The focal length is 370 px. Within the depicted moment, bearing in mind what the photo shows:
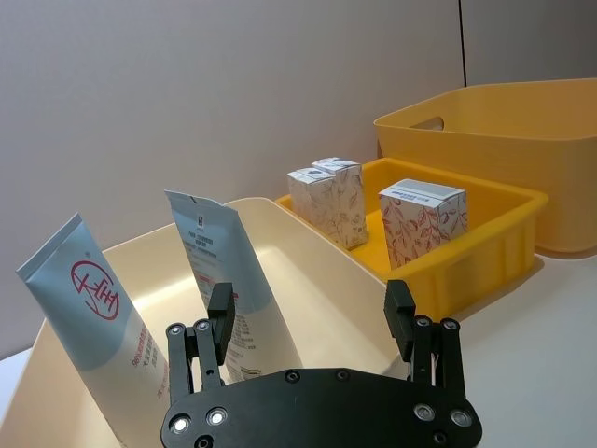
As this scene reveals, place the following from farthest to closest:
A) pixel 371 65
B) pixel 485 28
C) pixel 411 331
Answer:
pixel 485 28
pixel 371 65
pixel 411 331

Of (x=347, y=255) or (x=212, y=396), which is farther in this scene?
(x=347, y=255)

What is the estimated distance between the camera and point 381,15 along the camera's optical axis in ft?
1.588

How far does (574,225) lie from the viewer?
1.035 feet

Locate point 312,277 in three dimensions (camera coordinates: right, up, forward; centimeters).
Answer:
(1.5, -5.4, 37.8)

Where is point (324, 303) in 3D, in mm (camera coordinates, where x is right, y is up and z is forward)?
(26, -76, 356)

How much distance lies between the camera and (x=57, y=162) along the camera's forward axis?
1.300 ft

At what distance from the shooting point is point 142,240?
445 millimetres

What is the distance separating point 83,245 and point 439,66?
20.95 inches

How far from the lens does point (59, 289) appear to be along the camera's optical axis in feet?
0.572

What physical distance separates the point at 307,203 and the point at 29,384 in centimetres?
28.4

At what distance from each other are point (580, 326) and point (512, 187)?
0.425 feet

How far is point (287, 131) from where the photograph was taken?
1.584 feet

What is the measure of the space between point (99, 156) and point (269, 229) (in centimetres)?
21.3

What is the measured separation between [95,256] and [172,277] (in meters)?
0.252

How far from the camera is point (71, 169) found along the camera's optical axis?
0.403 meters

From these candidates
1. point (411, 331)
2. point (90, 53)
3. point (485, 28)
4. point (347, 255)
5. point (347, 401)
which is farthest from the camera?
point (485, 28)

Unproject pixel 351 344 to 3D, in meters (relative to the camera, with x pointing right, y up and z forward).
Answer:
(0.045, -0.100, 0.306)

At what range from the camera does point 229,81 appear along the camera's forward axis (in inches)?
17.29

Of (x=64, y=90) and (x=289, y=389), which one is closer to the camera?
(x=289, y=389)

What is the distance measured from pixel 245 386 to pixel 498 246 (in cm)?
25.6

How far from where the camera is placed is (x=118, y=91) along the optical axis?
39.9 centimetres

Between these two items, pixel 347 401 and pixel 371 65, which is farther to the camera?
pixel 371 65
